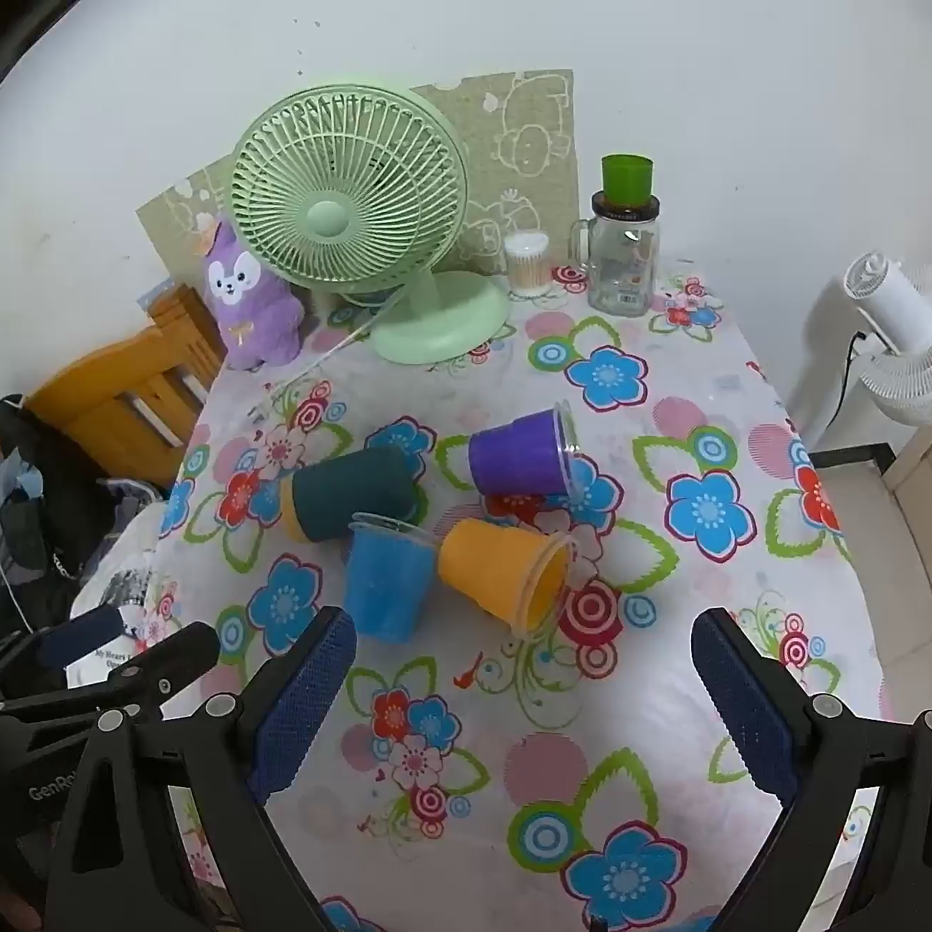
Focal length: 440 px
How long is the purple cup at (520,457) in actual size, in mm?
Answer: 86 mm
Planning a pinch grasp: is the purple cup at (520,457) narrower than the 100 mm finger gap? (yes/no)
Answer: Yes
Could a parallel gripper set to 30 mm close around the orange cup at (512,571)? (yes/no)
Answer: No
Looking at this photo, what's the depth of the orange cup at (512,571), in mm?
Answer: 277 mm
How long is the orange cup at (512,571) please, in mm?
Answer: 91 mm
